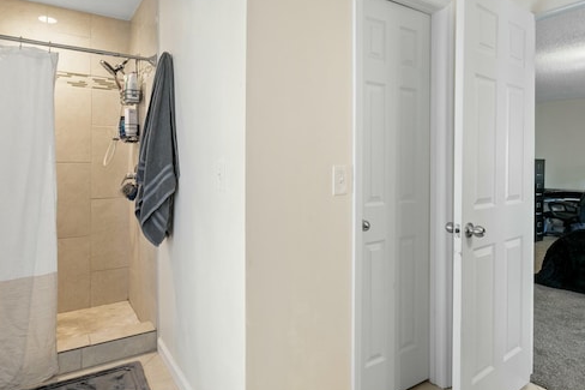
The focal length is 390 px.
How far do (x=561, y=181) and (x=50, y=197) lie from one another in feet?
27.2

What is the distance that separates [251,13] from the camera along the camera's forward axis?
1359mm

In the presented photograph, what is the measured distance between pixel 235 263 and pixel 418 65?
4.66ft

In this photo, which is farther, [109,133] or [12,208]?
[109,133]

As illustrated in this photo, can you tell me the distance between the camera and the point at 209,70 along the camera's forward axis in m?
1.65

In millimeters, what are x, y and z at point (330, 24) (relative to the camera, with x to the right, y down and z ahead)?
(153, -698, 1569)

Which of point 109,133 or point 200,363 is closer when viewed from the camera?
point 200,363

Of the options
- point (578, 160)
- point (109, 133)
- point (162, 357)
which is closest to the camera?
point (162, 357)

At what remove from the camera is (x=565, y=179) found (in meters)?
7.37

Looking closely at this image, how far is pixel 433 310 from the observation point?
221cm

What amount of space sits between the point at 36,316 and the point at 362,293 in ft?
5.78

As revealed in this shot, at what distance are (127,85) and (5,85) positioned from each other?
2.42ft

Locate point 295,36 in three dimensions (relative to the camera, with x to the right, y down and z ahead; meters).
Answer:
(0.01, -0.61, 1.47)

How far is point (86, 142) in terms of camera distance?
293cm

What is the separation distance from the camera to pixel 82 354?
7.51 feet

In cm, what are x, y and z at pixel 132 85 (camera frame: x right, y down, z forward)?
(-110, -75, 259)

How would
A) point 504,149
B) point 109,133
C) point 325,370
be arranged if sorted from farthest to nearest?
point 109,133, point 504,149, point 325,370

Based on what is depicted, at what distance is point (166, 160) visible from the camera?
6.67ft

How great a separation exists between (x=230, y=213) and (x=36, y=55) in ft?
5.09

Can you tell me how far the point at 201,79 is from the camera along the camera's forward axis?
1.73 m

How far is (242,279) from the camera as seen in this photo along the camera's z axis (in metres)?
1.43

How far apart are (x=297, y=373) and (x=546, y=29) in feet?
12.5
